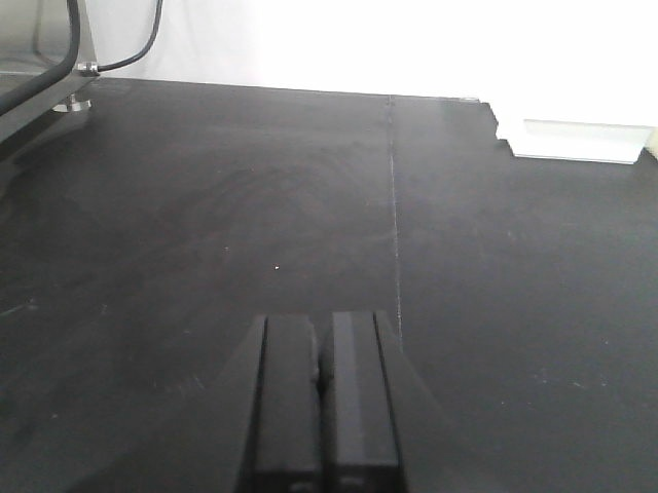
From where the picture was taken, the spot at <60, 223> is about 44 cm away.
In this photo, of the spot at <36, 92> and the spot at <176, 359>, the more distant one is the spot at <36, 92>.
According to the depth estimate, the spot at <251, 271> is 39 cm from the camera.
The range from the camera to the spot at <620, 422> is 28 cm.
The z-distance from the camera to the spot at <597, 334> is 34 cm.
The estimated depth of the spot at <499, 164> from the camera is 56 cm.
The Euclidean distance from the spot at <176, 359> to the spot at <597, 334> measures 28 cm.
